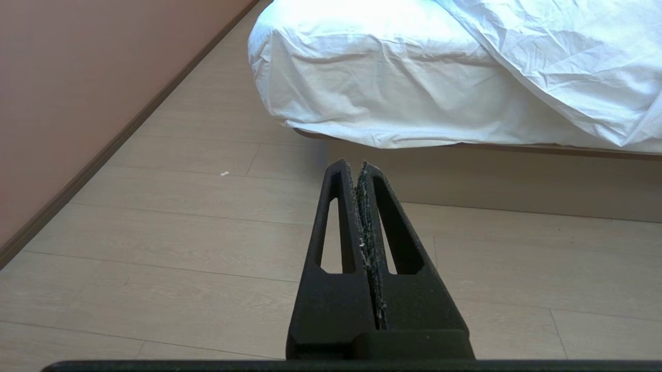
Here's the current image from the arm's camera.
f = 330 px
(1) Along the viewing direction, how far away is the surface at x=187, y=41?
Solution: 67.8 in
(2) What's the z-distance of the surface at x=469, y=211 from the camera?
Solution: 41.3 in
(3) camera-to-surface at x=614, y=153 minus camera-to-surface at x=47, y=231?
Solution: -8.4 in
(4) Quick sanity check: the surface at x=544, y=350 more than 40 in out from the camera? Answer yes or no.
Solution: No
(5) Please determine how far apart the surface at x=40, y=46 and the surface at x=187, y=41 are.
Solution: 32.4 in
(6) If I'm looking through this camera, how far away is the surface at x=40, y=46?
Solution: 38.6 in
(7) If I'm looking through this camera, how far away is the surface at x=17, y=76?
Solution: 36.4 in
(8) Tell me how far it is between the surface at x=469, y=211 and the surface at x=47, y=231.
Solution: 51.3 in
